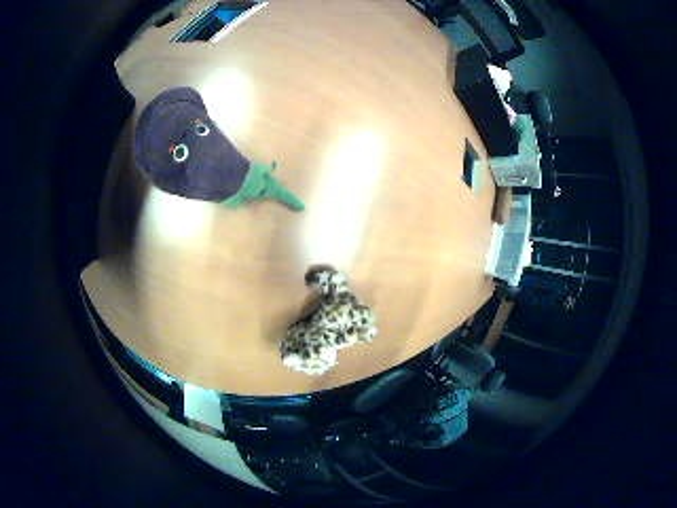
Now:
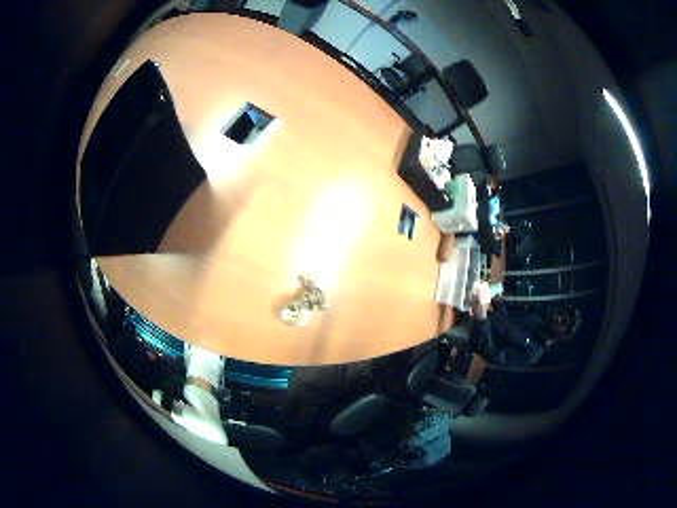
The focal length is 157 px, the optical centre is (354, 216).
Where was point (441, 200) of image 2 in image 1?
[508, 139]
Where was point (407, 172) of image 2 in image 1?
[471, 91]
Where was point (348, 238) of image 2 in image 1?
[401, 183]
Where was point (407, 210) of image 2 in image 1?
[469, 148]
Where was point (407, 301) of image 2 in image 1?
[461, 277]
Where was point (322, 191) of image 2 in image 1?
[349, 88]
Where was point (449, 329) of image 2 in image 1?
[485, 302]
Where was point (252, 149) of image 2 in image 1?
[213, 39]
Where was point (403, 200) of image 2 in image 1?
[464, 132]
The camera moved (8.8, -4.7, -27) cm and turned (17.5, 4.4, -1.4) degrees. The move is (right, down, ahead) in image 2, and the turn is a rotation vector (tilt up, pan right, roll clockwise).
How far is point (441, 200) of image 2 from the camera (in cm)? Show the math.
Match in image 1: (508, 139)
Lens distortion: too large to triangulate
Depth by eye ≈ 77.5 cm
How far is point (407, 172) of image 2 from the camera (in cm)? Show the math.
Match in image 1: (471, 91)
Lens distortion: too large to triangulate
Depth by eye ≈ 72.9 cm
